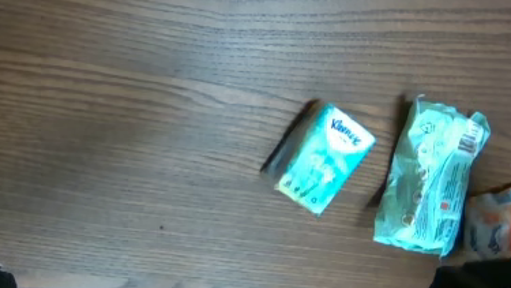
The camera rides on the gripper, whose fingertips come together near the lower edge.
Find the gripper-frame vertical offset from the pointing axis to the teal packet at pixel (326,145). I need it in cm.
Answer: down: 8
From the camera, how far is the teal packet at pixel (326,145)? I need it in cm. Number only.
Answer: 32
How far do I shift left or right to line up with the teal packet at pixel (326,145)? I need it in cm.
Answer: right: 8
